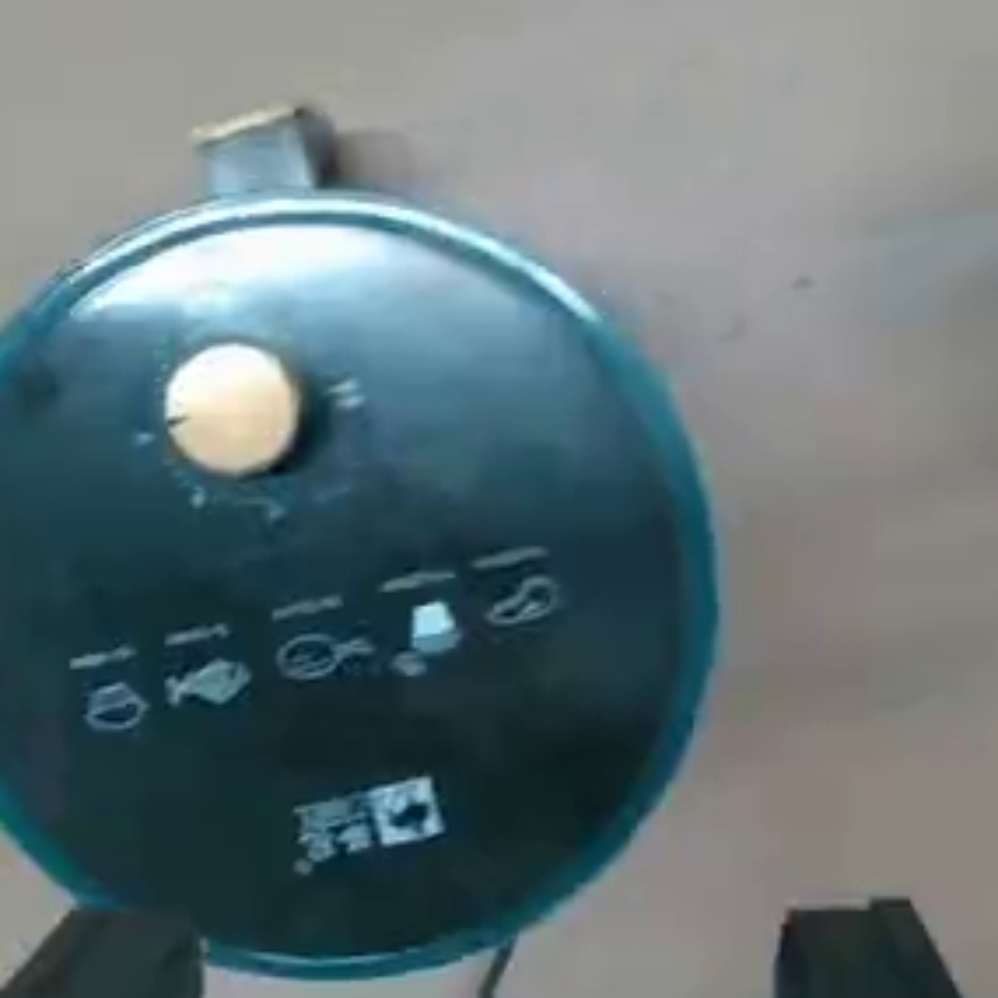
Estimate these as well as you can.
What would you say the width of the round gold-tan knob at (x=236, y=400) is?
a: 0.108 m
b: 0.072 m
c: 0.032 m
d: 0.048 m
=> c
